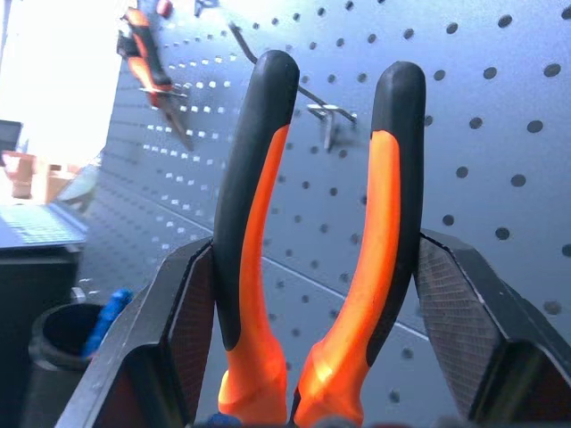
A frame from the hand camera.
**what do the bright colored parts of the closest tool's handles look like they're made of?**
they look like smooth plastic or rubber.

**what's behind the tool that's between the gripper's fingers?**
a grey pegboard with rows of round holes is behind it.

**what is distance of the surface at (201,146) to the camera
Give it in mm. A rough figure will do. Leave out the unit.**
351

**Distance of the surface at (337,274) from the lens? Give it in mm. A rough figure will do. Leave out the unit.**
222

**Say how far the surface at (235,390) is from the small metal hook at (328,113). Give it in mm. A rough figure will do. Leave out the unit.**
191

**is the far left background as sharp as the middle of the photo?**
no, the far left background is blurry and its top is washed out by bright light.

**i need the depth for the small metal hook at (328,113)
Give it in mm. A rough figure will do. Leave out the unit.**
237

